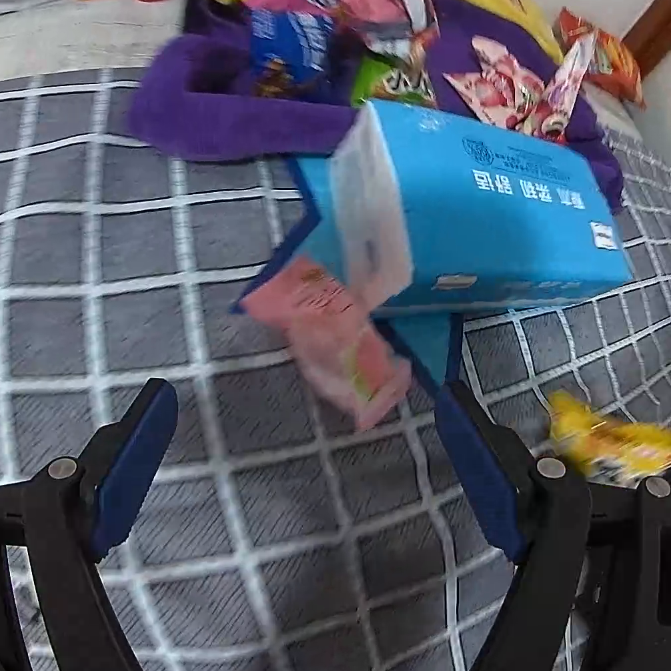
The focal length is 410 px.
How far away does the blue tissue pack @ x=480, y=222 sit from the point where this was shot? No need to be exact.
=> 15 centimeters
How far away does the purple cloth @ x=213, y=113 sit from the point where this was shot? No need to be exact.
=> 16 centimeters
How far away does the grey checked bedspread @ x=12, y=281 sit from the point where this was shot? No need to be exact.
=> 14 centimeters
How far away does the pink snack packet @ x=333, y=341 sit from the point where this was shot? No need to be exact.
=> 14 centimeters
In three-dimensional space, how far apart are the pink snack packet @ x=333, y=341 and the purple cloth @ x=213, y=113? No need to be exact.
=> 11 centimeters
